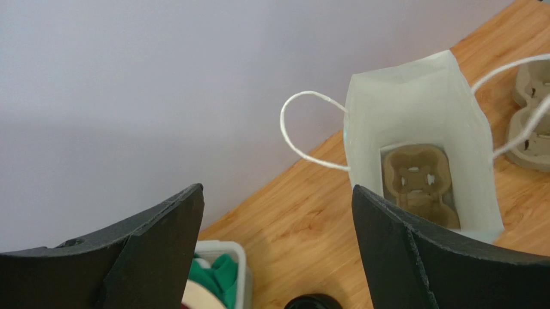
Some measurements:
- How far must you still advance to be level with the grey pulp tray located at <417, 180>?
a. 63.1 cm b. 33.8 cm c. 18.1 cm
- c
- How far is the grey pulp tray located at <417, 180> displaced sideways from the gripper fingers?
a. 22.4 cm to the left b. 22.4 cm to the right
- b
